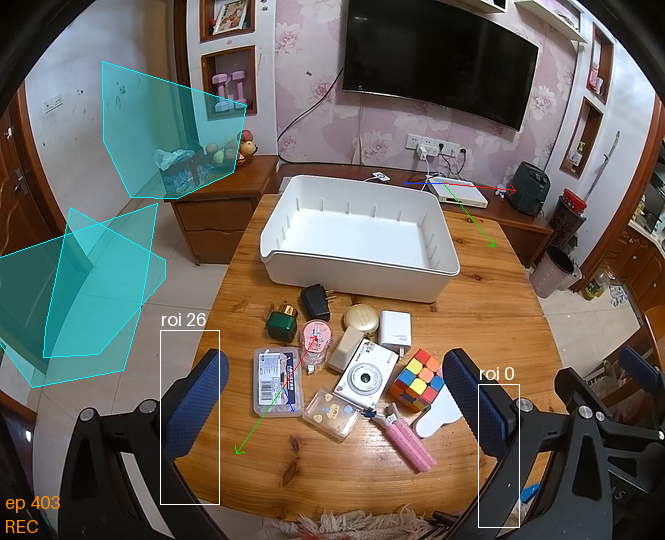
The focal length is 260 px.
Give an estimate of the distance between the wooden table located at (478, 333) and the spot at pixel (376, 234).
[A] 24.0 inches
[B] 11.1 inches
B
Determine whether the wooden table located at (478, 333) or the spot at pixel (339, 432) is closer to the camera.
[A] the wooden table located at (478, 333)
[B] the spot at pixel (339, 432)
B
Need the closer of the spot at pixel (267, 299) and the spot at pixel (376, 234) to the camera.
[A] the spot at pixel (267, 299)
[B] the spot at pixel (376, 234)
A
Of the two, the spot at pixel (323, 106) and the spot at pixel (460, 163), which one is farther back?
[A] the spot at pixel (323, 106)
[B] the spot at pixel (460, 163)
B
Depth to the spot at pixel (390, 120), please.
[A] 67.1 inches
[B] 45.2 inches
B
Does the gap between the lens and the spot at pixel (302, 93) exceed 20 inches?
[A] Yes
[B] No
A
